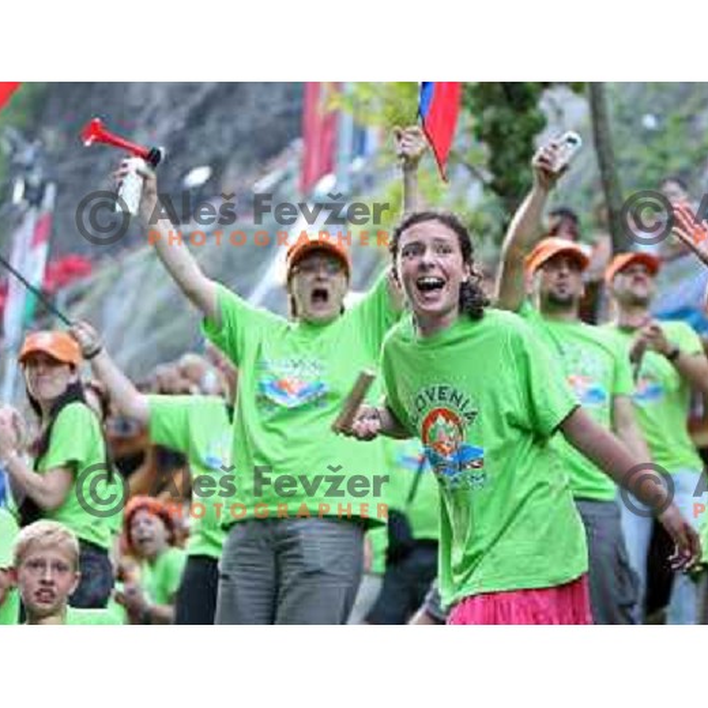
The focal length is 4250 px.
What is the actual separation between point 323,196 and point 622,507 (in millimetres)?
13631

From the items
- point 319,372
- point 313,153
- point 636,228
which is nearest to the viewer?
point 319,372

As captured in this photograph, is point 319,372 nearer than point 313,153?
Yes

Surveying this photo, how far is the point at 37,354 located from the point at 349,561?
251 cm

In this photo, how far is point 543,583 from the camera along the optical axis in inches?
438

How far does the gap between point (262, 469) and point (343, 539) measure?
0.35 meters

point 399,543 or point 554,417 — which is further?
point 399,543

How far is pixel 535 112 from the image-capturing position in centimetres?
2483

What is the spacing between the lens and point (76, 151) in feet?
107

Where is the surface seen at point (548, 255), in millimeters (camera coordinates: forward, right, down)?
(15598, 713, -363)

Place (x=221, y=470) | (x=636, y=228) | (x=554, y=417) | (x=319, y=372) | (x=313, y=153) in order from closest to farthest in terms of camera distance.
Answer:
(x=554, y=417) < (x=319, y=372) < (x=221, y=470) < (x=636, y=228) < (x=313, y=153)

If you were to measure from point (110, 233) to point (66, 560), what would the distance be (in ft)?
60.9

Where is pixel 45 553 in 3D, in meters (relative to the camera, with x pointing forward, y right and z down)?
(13.71, -1.00, 0.64)

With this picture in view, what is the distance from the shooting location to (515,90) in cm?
2457

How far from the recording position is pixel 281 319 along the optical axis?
46.4 feet

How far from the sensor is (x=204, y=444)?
1679cm

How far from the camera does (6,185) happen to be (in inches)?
1241

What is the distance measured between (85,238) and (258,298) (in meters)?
5.64

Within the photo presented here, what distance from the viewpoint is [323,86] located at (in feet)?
98.4

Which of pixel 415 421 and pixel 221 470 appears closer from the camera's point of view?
pixel 415 421

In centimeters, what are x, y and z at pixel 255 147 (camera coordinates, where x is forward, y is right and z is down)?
(3342, -78, -162)

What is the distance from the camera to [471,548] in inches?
444

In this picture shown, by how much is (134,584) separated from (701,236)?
908cm
